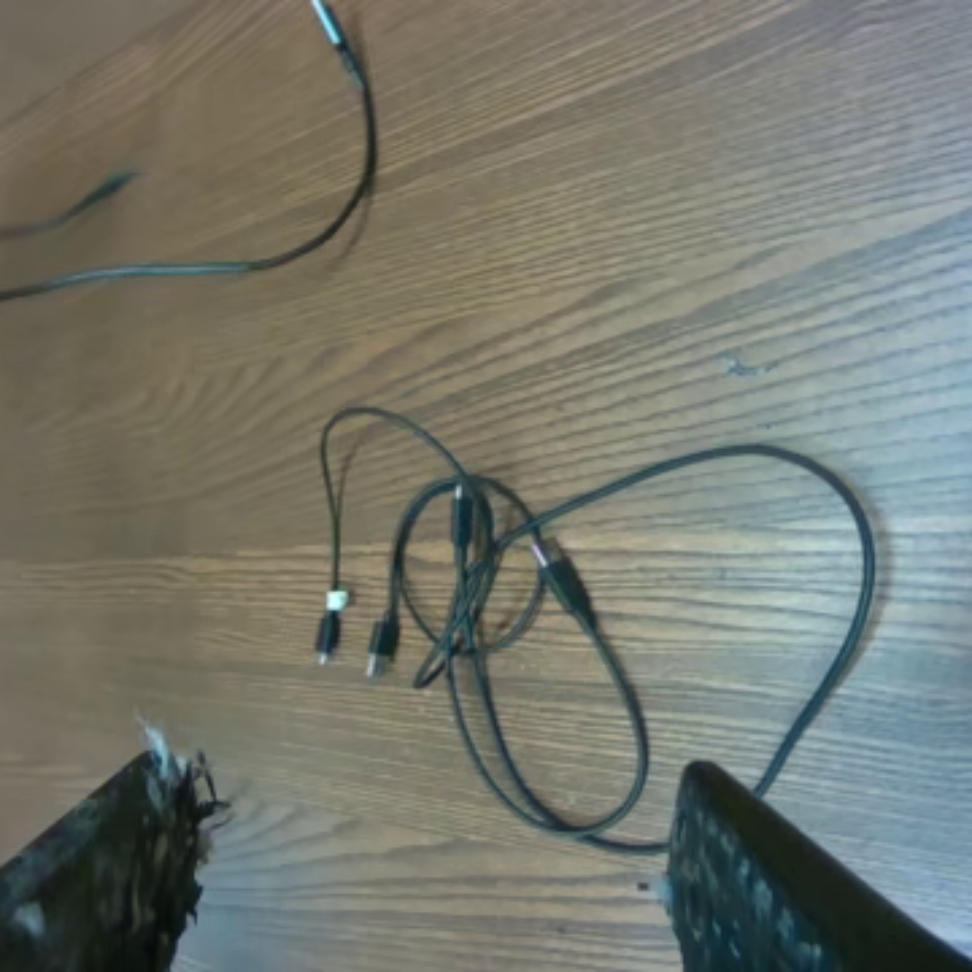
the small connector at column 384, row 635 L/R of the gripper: left
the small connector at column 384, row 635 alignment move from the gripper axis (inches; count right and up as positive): -1.5, -8.5
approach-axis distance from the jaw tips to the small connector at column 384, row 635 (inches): 13.6
